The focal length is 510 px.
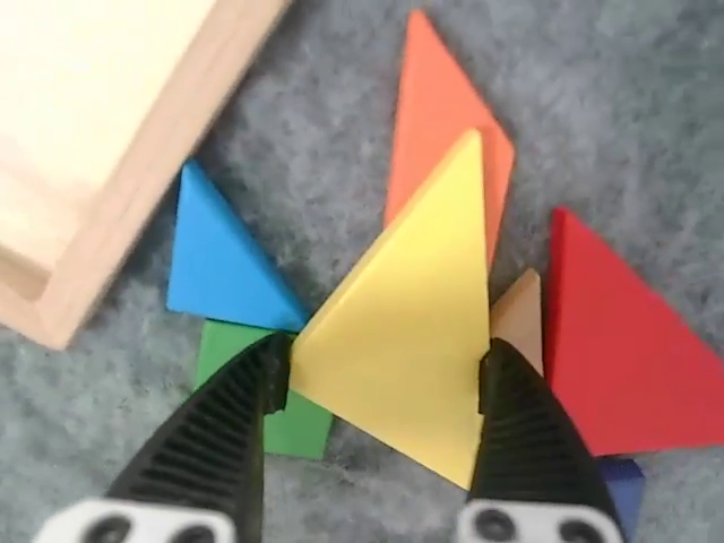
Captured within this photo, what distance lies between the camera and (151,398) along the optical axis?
0.134 metres

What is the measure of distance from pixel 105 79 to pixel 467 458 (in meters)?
0.117

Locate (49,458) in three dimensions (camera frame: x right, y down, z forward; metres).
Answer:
(-0.088, 0.051, 0.138)

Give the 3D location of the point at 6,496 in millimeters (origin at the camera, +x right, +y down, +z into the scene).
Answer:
(-103, 63, 142)

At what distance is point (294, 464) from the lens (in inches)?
5.64

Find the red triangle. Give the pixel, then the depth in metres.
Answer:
(622, 341), 0.122 metres

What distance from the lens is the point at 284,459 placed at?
143 mm

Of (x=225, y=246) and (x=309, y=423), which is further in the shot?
(x=309, y=423)

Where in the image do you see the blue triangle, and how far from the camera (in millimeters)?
[221, 266], 113 millimeters

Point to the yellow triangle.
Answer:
[424, 273]

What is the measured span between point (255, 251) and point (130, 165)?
1.20 inches

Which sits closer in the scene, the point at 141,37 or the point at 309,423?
the point at 141,37

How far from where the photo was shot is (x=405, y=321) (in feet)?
0.367

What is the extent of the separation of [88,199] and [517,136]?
0.315 feet

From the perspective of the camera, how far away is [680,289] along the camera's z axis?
131mm

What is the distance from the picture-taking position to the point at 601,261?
0.115m

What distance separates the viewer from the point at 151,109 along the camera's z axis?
3.94 inches

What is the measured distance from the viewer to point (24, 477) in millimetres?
140

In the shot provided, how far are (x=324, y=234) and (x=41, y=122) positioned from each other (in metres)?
0.063
